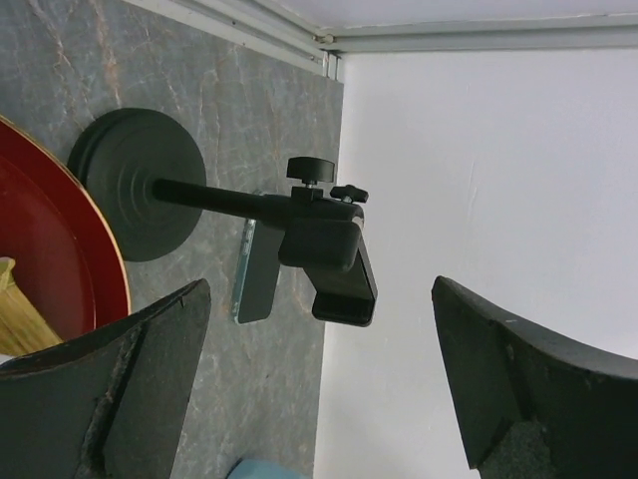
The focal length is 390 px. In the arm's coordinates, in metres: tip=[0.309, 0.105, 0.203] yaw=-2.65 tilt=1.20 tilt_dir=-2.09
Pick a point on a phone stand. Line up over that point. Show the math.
Phone stand: at (224, 202)
Going straight down, the gripper lands at: (27, 227)
Gap right in the image: about 0.083 m
Gap up in the image: about 0.003 m
Image right, in the arm's axes = (cos(yaw), sin(yaw)) = (cos(-2.65), sin(-2.65)) = (-0.882, -0.472)
Image up, in the arm's axes = (-sin(yaw), cos(yaw)) = (0.472, -0.882)
Move = gap right * image right + gap up * image up = 0.083 * (-0.882, -0.472) + 0.003 * (0.472, -0.882) = (-0.072, -0.042) m
Goal = tip + move = (0.309, 0.105) + (-0.072, -0.042) = (0.237, 0.063) m
Distance to move = sqrt((-0.072)^2 + (-0.042)^2) = 0.083 m
Lined up before the move (within 0.02 m)? 0.083 >= 0.02, so no
